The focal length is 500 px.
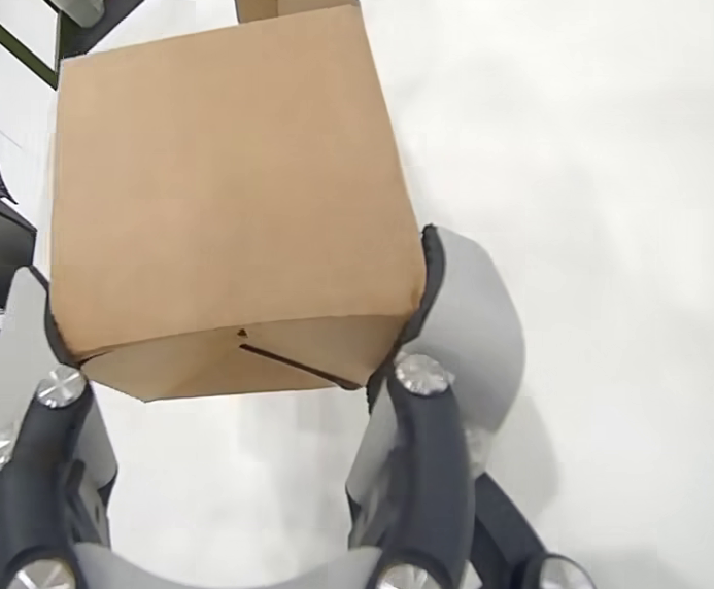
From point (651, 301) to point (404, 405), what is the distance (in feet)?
0.413

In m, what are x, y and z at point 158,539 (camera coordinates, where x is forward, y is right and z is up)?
(0.218, -0.091, -0.114)

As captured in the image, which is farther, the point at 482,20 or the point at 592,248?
the point at 482,20

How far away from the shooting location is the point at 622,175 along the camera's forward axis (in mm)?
192

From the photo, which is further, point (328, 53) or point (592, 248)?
point (592, 248)

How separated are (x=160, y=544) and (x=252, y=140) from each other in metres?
0.201

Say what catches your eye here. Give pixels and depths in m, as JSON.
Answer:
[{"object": "carton", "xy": [226, 202], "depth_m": 0.092}]

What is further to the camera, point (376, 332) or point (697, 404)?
point (697, 404)

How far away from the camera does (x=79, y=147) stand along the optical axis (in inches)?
3.66

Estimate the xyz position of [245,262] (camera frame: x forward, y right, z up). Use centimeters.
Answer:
(9.0, -2.1, 0.6)

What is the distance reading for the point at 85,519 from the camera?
2.66 inches

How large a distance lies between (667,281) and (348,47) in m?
0.130

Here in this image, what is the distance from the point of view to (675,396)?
0.535ft

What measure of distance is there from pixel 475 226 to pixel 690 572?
126 millimetres

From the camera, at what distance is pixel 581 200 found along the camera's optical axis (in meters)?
0.195

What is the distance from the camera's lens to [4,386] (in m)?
0.076

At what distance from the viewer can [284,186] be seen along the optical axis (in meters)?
0.094

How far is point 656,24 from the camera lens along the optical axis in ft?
0.677
